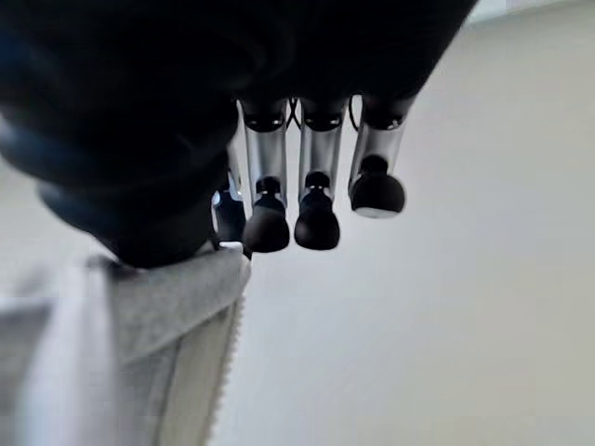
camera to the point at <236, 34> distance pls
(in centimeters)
~4.9 cm.
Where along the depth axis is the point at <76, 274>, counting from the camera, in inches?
~2.9 in.
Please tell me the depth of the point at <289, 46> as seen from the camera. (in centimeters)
~5.6 cm.
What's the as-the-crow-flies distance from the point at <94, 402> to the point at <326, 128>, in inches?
~4.2 in.
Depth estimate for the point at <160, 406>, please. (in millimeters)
~83 mm.
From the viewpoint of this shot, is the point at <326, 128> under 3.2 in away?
No.
